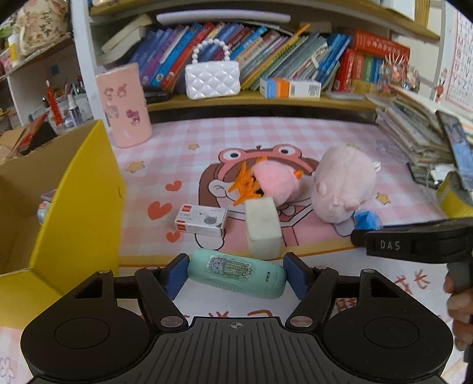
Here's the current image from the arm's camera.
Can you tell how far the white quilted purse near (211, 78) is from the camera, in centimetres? About 42.5 centimetres
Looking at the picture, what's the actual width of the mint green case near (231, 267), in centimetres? About 2.3 centimetres
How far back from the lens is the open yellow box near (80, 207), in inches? About 5.9 inches
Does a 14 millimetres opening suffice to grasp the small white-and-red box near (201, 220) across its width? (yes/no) No
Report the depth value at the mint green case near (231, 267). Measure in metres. About 0.133 metres
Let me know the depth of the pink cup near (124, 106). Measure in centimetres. About 33.4 centimetres
